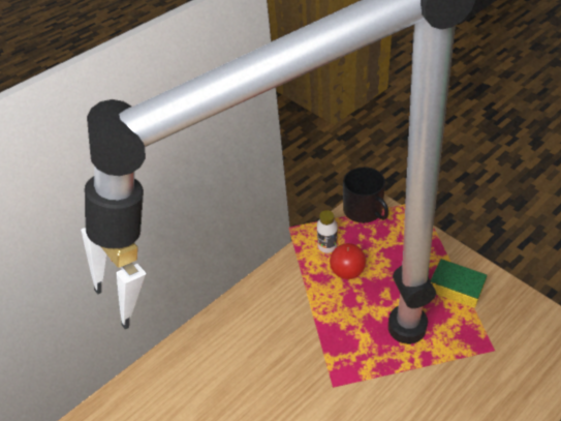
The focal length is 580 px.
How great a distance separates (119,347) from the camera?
1.571m

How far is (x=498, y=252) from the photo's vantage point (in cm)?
229.8

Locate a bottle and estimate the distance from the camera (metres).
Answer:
(326, 232), 1.194 metres

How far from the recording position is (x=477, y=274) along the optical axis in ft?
3.689

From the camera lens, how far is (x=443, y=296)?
113.6 centimetres

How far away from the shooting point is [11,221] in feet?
3.762

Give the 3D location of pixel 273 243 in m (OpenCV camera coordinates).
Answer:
(-0.022, 0.107, 1.846)

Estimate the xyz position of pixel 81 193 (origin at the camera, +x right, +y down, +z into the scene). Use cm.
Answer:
(-41.8, -3.4, 122.8)

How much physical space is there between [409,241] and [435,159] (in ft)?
0.564

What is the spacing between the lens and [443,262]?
1152 millimetres

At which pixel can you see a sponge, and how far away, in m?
[458, 282], 1.115 m

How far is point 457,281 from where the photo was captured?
3.664ft

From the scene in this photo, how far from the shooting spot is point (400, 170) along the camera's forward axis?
2.673 metres

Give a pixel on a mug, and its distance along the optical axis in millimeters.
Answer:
[362,204], 1249 millimeters
